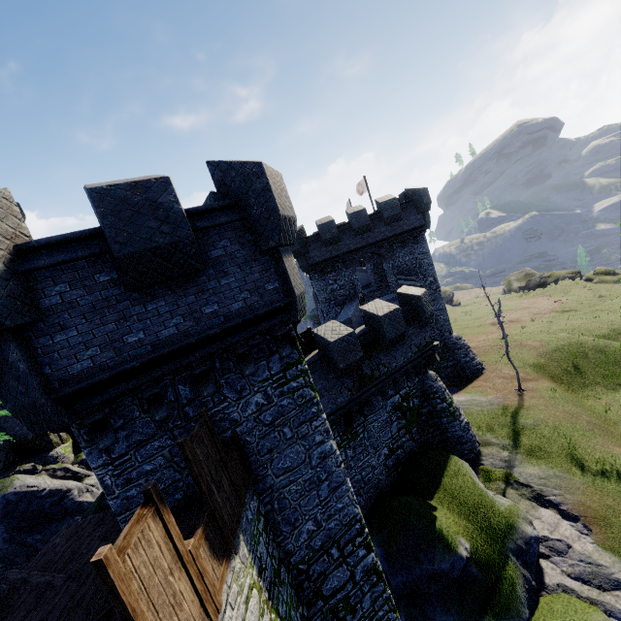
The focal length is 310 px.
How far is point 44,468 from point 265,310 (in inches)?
966

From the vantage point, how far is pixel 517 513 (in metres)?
13.0

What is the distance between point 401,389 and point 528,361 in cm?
1473

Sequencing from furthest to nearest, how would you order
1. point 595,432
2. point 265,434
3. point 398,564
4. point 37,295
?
point 595,432
point 398,564
point 265,434
point 37,295

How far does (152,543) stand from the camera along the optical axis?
3703mm

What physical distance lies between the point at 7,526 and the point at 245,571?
22.8 meters

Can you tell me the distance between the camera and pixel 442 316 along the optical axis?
86.1 feet

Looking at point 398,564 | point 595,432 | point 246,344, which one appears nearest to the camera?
point 246,344

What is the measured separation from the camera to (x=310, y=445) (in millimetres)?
8086

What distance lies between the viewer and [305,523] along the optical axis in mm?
7926

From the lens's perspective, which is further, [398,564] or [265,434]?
[398,564]

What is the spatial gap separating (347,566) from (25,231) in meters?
10.7

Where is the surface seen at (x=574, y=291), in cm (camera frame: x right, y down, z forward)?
(3944, -282, 4631)

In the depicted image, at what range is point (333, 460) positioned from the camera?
27.6ft

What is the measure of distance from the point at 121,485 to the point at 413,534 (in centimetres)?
1238

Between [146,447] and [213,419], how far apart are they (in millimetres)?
1381

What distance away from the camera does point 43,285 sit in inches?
205

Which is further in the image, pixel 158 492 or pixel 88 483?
pixel 88 483

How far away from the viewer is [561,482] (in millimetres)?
14492

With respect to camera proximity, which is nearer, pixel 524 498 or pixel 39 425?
pixel 39 425

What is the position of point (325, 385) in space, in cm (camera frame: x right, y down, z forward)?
(67, 336, 1387)

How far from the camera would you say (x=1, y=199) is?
510 centimetres

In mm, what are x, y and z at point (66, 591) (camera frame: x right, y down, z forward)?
(-4246, 4887, 5402)
